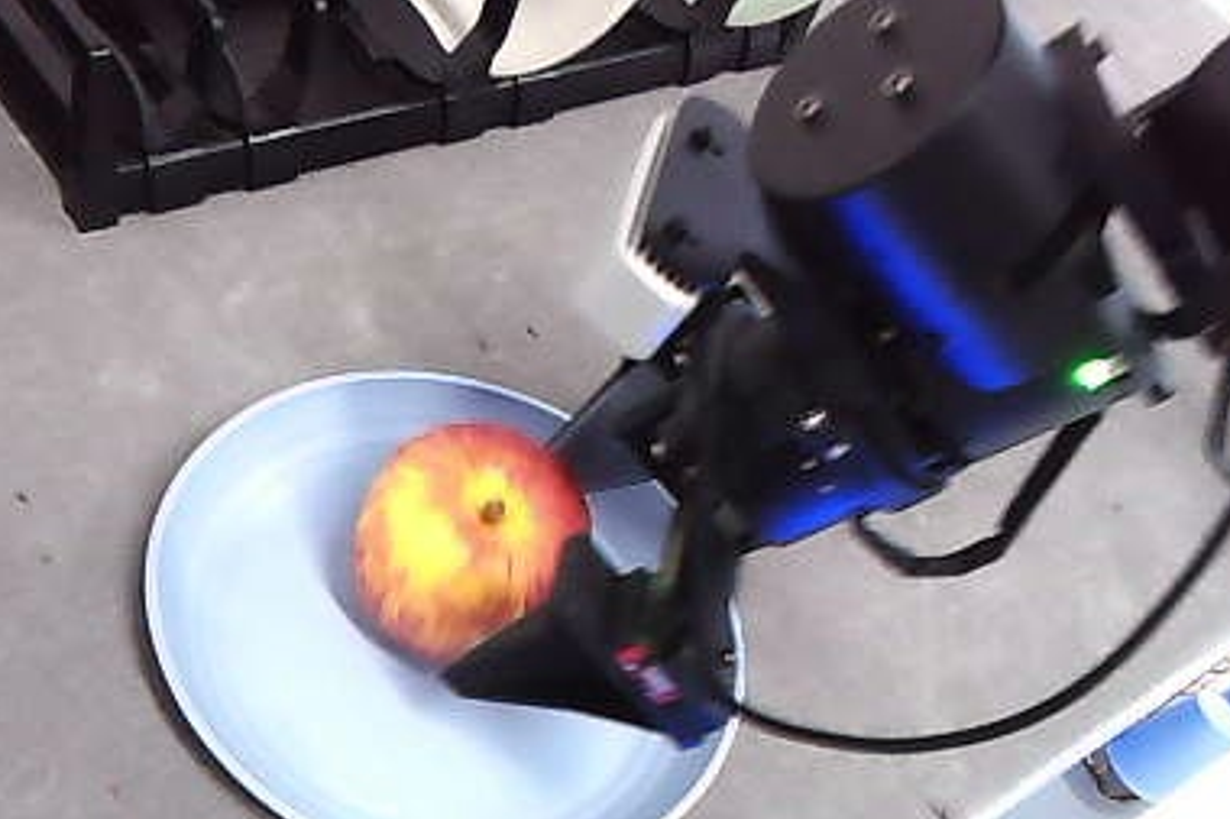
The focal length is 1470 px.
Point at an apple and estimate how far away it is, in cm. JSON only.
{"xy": [470, 519], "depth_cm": 44.5}
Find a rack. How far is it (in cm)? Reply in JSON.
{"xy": [166, 82], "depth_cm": 57.5}
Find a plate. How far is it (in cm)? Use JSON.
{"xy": [425, 781], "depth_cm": 45.7}
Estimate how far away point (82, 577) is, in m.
0.467
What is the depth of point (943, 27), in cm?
30.9
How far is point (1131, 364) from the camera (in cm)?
34.5
